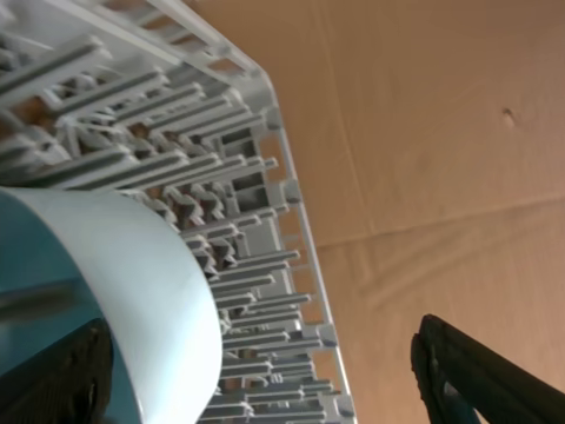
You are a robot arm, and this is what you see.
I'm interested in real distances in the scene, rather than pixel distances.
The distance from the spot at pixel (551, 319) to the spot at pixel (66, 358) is 59.4 centimeters.
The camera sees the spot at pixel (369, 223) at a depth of 55.3 centimeters.
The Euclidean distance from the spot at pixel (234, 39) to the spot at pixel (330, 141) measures 21.3 centimeters.
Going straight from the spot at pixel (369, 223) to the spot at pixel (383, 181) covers 6.1 centimeters.
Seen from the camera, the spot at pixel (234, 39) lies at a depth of 57.0 centimeters.
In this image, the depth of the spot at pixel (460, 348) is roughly 8.2 centimeters.
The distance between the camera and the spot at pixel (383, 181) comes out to 54.1 centimeters.
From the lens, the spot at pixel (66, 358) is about 7.9 centimeters away.
